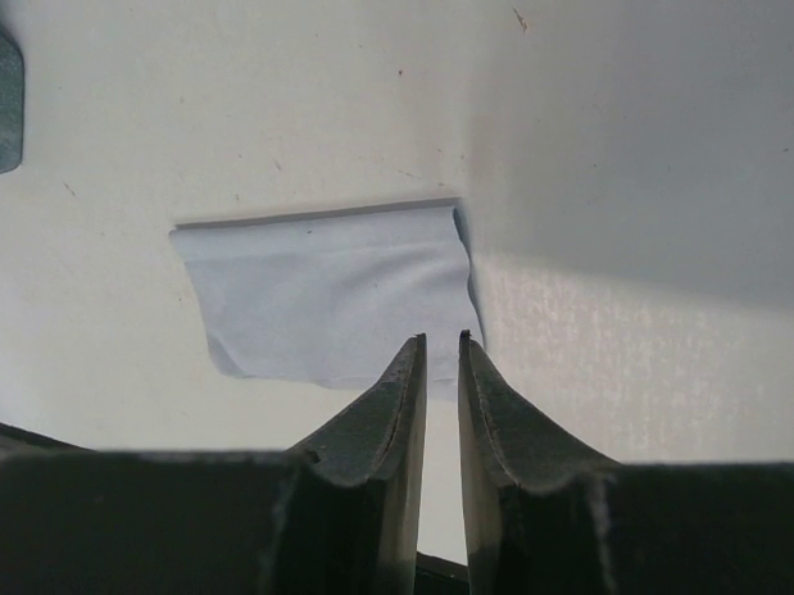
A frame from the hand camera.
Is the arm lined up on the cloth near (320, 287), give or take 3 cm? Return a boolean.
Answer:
False
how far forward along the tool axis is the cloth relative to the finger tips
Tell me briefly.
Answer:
Looks like 5.3 cm.
